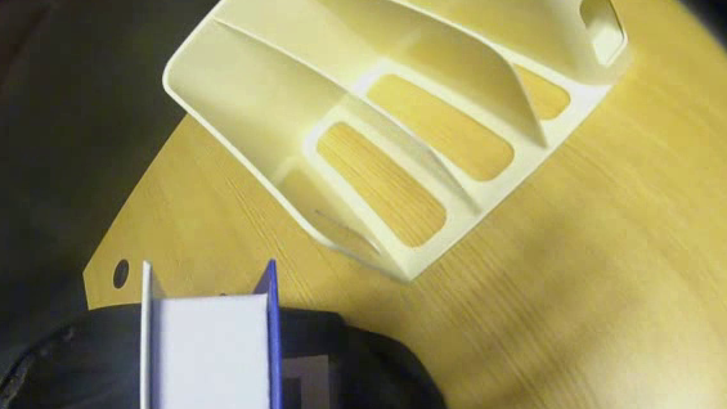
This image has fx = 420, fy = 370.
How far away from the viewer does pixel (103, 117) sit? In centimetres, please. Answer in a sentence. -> The distance from the camera to pixel (103, 117) is 53 cm.
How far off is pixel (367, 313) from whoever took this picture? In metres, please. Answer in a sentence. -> The z-distance from the camera to pixel (367, 313) is 0.34 m.
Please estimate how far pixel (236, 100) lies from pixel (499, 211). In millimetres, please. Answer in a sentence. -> Pixel (499, 211) lies at a distance from pixel (236, 100) of about 256 mm.
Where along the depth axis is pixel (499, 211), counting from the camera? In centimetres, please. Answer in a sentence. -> The depth of pixel (499, 211) is 31 cm.
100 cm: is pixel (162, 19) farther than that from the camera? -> no
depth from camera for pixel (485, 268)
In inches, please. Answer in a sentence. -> Pixel (485, 268) has a depth from the camera of 12 in.
